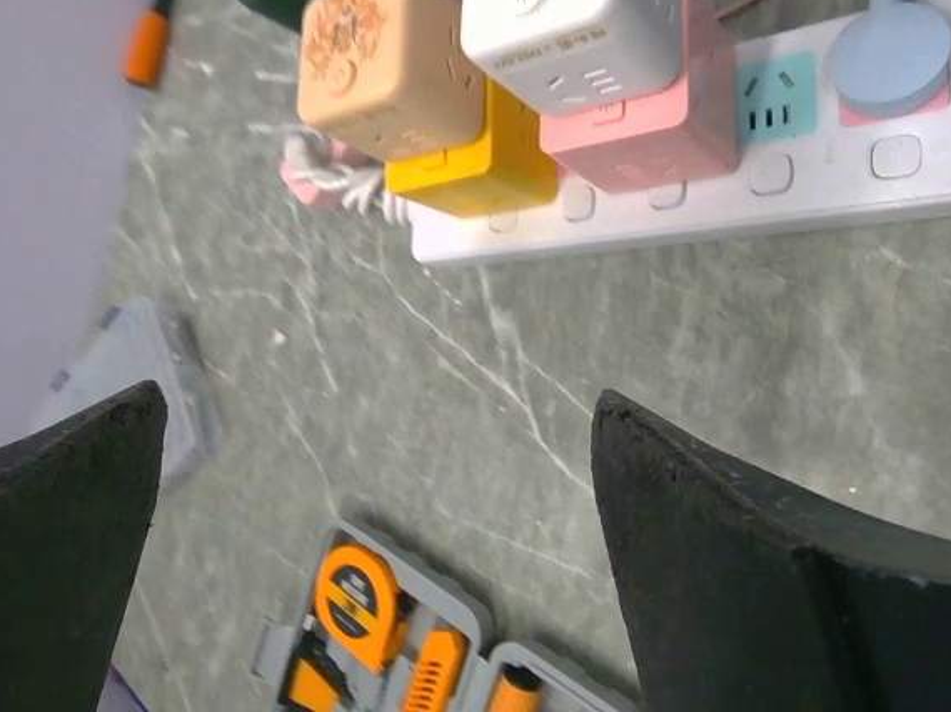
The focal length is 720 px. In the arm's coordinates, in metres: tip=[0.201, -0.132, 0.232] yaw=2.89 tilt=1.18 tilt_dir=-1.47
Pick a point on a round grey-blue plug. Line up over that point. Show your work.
Round grey-blue plug: at (893, 49)
Spot straight below the gripper: (718, 419)
Gap right in the picture ≈ 0.082 m
Gap up in the picture ≈ 0.125 m
Picture right, in the arm's axes = (cos(yaw), sin(yaw)) = (cos(2.89), sin(2.89)) = (-0.969, 0.249)
Picture up, in the arm's axes = (-sin(yaw), cos(yaw)) = (-0.249, -0.969)
Move = gap right * picture right + gap up * picture up = 0.082 * (-0.969, 0.249) + 0.125 * (-0.249, -0.969) = (-0.111, -0.101) m
New position = tip + move = (0.201, -0.132) + (-0.111, -0.101) = (0.090, -0.233) m
Distance to move = sqrt((-0.111)^2 + (-0.101)^2) = 0.150 m
Already lined up (within 0.02 m)? 0.150 >= 0.02, so no
